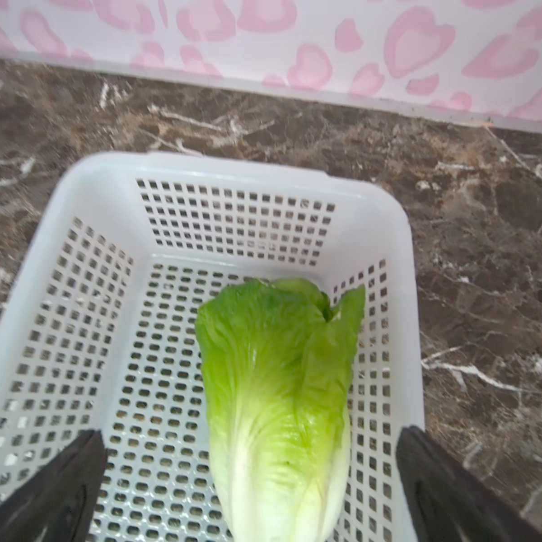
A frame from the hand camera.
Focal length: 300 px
Query: Given the gripper's current pointing direction, how far ahead of the fingertips is the cabbage?
A: 4 cm B: 7 cm
Result: B
Query: How far apart sideways are the gripper tips and the cabbage, and in what direction? Round it.
Result: Right 2 cm.
